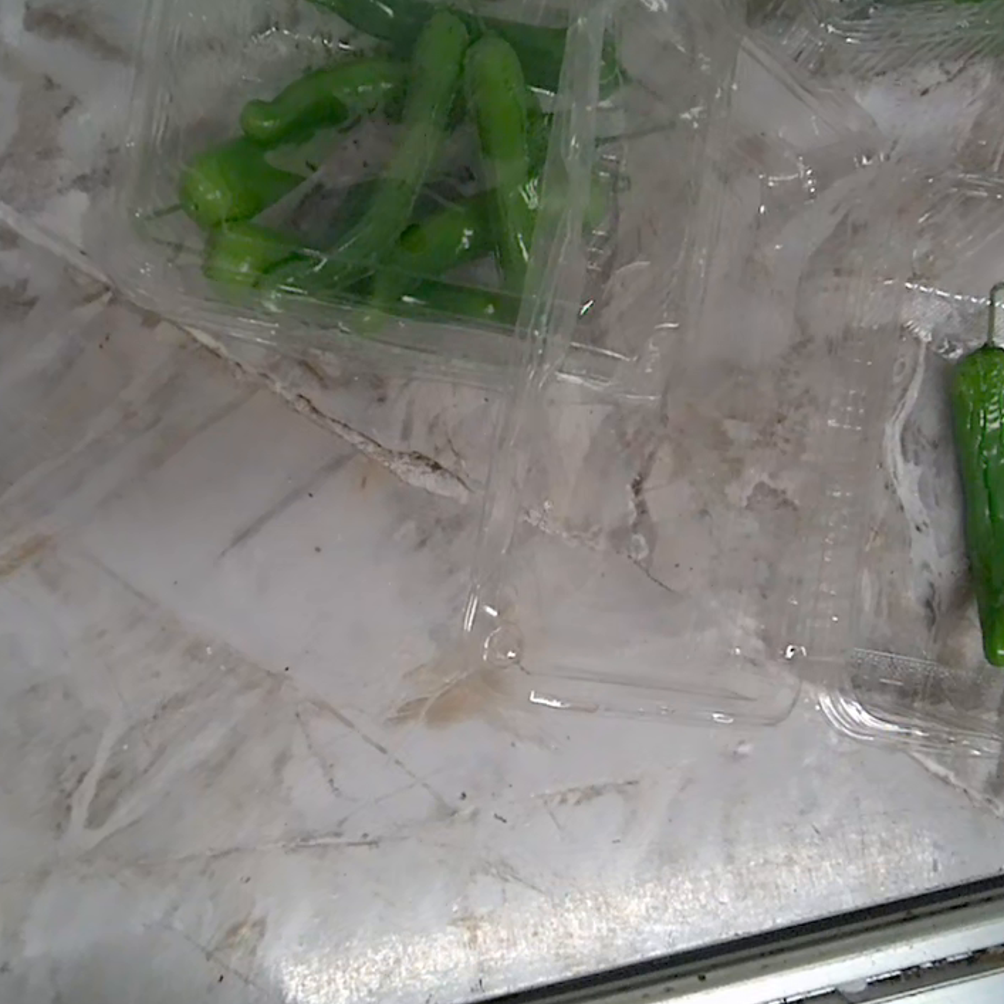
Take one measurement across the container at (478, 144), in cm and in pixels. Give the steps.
Physical span ≈ 20.4 cm
Edges: (137, 64), (703, 197)
Span in the image = √((703 - 137)² + (197 - 64)²) = 581 px
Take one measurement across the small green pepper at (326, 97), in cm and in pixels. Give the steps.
Physical span ≈ 5.5 cm
Edges: (242, 128), (406, 69)
Span in the image = √((406 - 242)² + (128 - 69)²) = 174 px
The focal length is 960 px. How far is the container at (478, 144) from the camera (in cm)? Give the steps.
Distance = focal length × physical span / span in the image = 960 × 20.4 / 581 = 33.7 cm
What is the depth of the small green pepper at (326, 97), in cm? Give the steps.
Distance = focal length × physical span / span in the image = 960 × 5.5 / 174 = 30.3 cm
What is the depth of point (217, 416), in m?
0.331
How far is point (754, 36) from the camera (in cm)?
34.8
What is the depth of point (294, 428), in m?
0.333
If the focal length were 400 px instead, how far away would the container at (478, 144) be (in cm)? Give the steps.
Distance = focal length × physical span / span in the image = 400 × 20.4 / 581 = 14.0 cm
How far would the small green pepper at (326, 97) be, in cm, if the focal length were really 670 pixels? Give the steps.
Distance = focal length × physical span / span in the image = 670 × 5.5 / 174 = 21.2 cm
